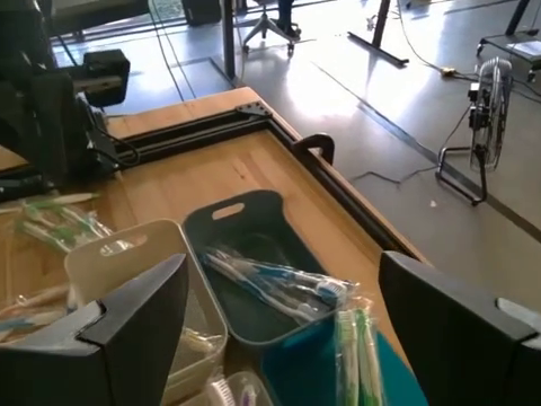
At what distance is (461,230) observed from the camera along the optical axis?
1697 millimetres

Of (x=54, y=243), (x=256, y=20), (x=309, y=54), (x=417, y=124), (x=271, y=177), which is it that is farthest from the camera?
(x=256, y=20)

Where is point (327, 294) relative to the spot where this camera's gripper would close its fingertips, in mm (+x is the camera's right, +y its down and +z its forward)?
(55, 81, 288)

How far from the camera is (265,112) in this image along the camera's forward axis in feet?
2.483

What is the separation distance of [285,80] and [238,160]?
2.211 metres

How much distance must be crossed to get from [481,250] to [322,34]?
2.478 metres

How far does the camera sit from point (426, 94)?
2.601 metres

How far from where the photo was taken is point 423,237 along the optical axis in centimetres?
166.2

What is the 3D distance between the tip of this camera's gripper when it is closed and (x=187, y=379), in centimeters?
27.1

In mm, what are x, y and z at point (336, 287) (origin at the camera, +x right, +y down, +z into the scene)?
(70, 90, 392)

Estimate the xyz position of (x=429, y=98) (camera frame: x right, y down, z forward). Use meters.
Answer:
(1.100, -0.722, 2.550)

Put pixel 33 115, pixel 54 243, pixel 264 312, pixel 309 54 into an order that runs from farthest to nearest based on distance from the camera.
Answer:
pixel 309 54, pixel 54 243, pixel 264 312, pixel 33 115

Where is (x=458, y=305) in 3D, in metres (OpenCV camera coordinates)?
(0.037, 0.020, 0.073)

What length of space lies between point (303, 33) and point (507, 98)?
2103 millimetres

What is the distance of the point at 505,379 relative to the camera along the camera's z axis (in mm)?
62

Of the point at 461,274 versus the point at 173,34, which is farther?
the point at 173,34

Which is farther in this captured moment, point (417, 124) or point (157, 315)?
point (417, 124)

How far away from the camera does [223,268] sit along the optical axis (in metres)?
0.477

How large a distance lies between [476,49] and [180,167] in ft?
10.957

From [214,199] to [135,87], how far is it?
2291 mm

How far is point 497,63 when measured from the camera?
1.633 meters

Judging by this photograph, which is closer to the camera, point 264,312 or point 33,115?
point 33,115

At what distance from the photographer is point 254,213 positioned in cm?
51.6

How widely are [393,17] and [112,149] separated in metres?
3.652

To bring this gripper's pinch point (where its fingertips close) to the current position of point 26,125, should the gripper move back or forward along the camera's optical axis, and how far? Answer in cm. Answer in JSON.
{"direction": "forward", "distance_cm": 14.6}

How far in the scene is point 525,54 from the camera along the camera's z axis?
8.853 feet

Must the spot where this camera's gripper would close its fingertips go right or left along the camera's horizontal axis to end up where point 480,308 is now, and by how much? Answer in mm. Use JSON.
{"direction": "right", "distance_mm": 34}
